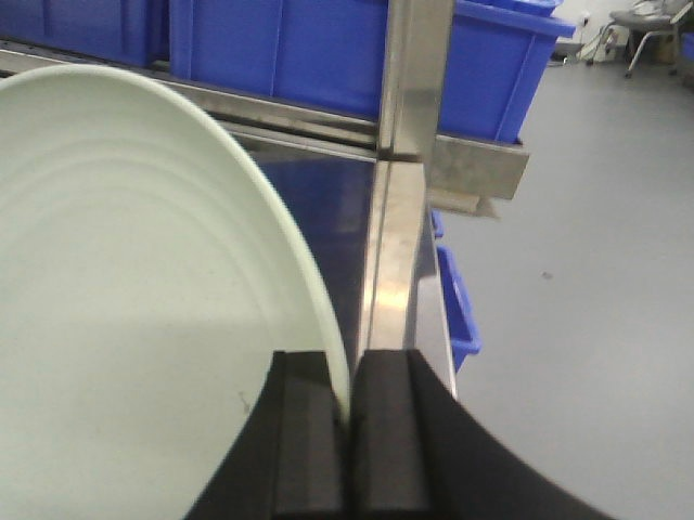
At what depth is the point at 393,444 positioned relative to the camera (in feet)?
0.278

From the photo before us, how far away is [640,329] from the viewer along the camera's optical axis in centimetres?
154.8

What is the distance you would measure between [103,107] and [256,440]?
11.4cm

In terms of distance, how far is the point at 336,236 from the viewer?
0.455m

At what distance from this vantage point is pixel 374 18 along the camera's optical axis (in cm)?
60.0

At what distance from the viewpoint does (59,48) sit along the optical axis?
27.01 inches

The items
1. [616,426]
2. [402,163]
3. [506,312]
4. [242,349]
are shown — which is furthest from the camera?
[506,312]

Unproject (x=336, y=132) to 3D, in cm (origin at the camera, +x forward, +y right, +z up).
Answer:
(63.6, -1.2, 13.0)

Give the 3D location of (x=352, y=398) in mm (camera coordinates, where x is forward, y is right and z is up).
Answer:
(98, 1, -29)

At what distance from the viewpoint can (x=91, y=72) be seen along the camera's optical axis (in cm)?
14.8

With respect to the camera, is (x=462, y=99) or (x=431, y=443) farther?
(x=462, y=99)

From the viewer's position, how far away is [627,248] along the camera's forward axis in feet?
6.378

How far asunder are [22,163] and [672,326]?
176.6 cm

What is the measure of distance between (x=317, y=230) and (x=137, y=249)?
294 millimetres

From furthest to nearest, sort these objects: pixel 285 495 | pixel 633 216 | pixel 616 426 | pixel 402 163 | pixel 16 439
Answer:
pixel 633 216, pixel 616 426, pixel 402 163, pixel 16 439, pixel 285 495

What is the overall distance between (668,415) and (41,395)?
56.67 inches

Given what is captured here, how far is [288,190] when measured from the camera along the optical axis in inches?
20.88

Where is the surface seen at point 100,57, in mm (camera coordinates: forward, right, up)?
(690, -315, 236)

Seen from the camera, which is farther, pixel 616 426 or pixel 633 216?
pixel 633 216

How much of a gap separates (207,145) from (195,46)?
0.541m

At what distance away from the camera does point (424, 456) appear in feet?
0.267

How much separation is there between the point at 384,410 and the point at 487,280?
1.715 m

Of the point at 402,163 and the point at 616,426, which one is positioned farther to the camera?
the point at 616,426
